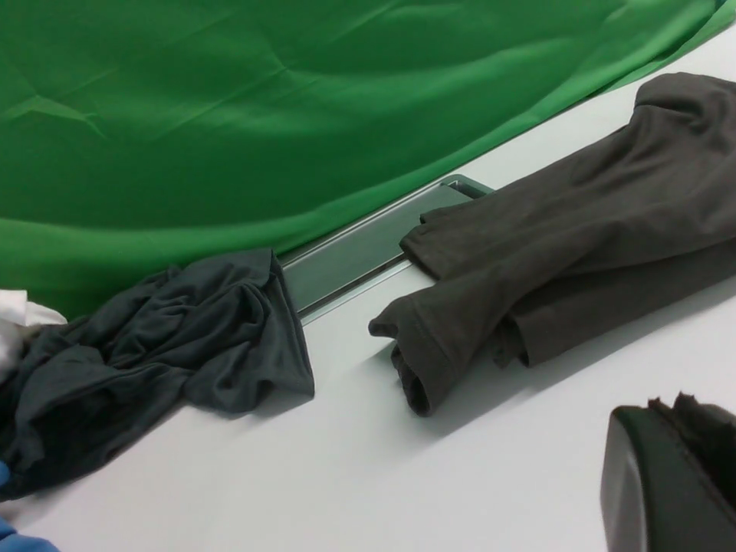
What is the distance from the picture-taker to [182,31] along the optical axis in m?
0.593

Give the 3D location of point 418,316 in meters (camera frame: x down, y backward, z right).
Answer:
(0.024, -0.408, 0.030)

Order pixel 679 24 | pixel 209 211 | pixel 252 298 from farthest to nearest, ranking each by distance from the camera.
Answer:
1. pixel 679 24
2. pixel 209 211
3. pixel 252 298

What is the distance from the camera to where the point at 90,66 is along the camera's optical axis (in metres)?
0.577

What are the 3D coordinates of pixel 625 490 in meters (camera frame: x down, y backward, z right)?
(0.032, -0.101, 0.038)

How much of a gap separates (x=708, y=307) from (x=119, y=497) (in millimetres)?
398

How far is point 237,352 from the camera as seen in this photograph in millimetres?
540

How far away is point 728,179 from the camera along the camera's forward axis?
45.7cm

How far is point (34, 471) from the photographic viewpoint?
49.8 centimetres

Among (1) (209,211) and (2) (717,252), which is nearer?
(2) (717,252)

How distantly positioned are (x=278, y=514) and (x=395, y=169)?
1.276ft

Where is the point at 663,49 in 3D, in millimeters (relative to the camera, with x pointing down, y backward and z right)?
(-249, -753, 325)

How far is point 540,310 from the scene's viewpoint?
401 mm

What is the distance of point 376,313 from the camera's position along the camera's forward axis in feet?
1.782

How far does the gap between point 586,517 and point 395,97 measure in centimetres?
45.7

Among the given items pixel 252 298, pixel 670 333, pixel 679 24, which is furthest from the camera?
pixel 679 24

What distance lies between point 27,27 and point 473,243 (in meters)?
0.386

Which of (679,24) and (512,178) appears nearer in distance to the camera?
(512,178)

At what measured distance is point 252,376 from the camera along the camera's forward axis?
0.490 m

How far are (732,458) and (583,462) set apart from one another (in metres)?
0.273

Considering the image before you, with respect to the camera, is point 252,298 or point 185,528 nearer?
point 185,528

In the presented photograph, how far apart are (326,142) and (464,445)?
362 millimetres

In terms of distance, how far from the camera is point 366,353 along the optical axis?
502mm
